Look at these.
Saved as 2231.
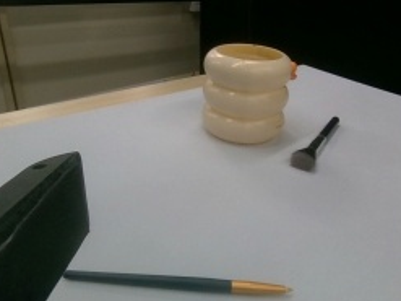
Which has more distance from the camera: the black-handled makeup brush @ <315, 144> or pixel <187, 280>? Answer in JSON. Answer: {"answer": "black-handled makeup brush @ <315, 144>"}
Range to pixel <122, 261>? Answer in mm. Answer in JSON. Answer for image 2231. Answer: {"answer_mm": 252}
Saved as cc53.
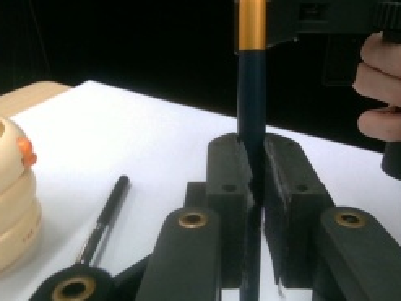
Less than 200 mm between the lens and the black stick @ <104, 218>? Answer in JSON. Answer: {"answer": false}
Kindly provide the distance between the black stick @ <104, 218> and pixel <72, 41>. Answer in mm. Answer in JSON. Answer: {"answer_mm": 1066}
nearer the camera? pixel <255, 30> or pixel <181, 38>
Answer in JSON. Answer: {"answer": "pixel <255, 30>"}
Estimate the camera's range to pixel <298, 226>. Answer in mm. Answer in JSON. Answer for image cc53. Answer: {"answer_mm": 67}
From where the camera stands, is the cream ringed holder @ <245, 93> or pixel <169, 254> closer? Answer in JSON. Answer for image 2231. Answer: {"answer": "pixel <169, 254>"}
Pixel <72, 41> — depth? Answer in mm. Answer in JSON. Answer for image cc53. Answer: {"answer_mm": 1222}
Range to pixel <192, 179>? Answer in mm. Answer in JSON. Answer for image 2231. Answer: {"answer_mm": 344}
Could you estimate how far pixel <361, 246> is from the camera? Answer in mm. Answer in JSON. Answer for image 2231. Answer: {"answer_mm": 273}
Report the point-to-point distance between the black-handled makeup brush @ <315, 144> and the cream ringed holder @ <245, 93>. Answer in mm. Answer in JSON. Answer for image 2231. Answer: {"answer_mm": 100}
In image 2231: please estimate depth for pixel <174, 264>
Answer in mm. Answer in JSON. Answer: {"answer_mm": 252}
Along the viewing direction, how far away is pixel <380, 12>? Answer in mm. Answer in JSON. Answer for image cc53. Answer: {"answer_mm": 156}
